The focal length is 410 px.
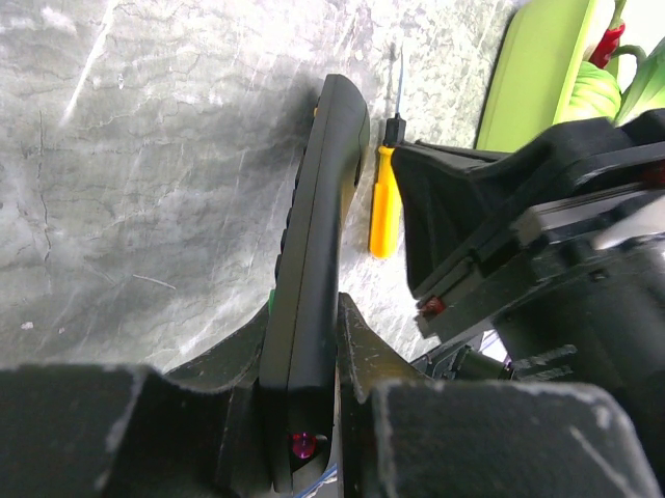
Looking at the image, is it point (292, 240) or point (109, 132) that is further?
point (109, 132)

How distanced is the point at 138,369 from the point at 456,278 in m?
0.128

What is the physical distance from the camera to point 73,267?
0.474 feet

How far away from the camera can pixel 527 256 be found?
0.333 ft

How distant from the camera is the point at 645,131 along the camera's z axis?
0.116 meters

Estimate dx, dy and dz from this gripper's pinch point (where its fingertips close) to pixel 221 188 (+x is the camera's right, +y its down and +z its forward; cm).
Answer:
(-4.4, -4.7, 3.7)

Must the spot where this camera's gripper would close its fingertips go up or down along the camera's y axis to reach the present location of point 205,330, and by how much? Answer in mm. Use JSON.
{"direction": "down", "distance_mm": 21}

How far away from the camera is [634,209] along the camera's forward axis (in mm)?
93

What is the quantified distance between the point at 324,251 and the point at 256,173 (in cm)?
10.9

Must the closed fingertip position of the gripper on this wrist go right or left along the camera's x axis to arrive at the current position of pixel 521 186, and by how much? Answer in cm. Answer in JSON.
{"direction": "right", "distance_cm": 5.9}

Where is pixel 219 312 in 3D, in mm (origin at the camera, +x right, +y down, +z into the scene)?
(-56, 31, 206)

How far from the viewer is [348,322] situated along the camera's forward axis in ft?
0.361

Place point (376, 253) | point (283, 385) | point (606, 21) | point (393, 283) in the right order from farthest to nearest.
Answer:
point (606, 21) > point (393, 283) > point (376, 253) > point (283, 385)

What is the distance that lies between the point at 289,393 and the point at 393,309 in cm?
30.1

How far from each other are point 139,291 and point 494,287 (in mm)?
136

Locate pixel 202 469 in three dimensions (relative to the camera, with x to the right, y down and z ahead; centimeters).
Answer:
(-1.7, 2.9, 5.4)

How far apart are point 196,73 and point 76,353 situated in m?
0.119

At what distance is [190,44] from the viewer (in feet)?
0.511

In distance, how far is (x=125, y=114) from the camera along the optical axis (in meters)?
0.144

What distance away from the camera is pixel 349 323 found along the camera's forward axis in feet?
0.357

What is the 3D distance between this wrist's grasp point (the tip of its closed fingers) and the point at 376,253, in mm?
157

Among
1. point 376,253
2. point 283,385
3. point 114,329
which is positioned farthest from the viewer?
point 376,253

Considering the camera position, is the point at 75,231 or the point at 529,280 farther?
the point at 75,231

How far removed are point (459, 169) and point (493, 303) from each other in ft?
0.169

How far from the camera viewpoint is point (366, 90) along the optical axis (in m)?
0.252

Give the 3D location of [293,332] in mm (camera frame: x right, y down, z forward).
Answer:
(-8, 17, 84)

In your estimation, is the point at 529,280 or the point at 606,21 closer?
the point at 529,280
